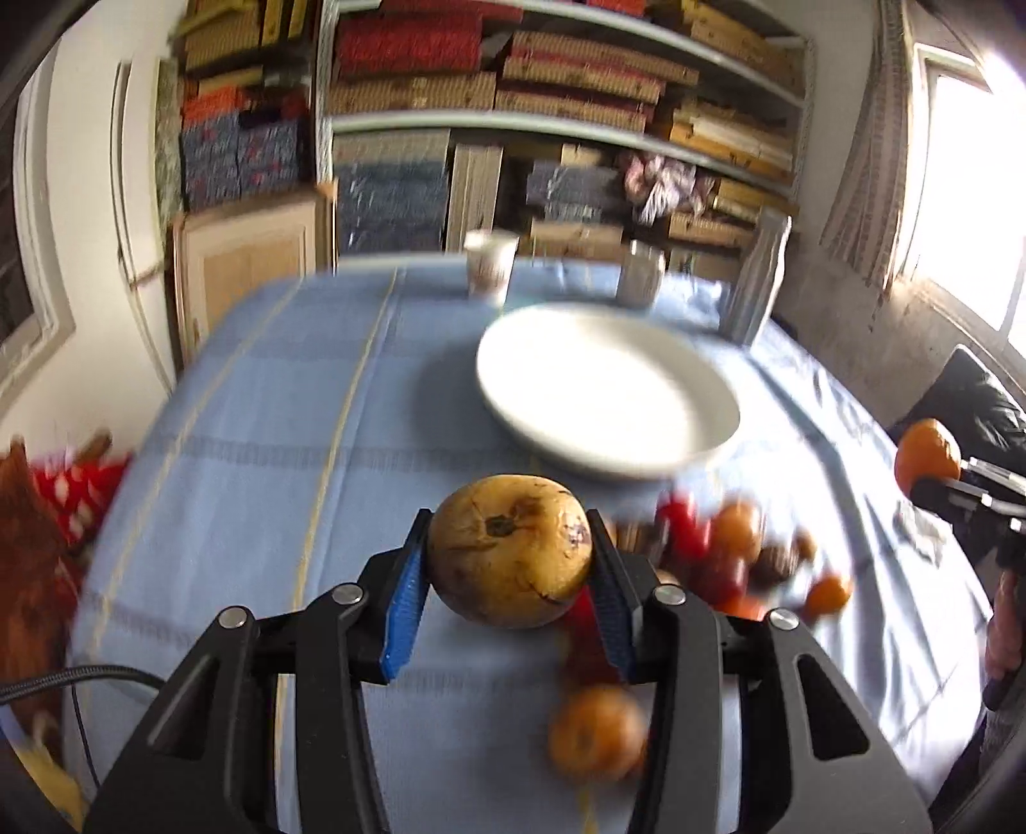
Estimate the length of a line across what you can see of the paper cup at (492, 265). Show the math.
Actual size ≈ 6.4 cm
Endpoints: (465, 260), (512, 270)
Size in the image = √((512 - 465)² + (270 - 260)²) = 48 px
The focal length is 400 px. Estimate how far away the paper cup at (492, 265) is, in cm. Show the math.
Distance from the camera = focal length × actual size / size in the image = 400 × 6.4 / 48 = 53.3 cm
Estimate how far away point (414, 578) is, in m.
0.088
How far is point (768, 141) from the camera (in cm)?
103.1
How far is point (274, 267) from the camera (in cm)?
106.0
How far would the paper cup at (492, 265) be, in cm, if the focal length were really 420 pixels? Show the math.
Distance from the camera = focal length × actual size / size in the image = 420 × 6.4 / 48 = 56.0 cm
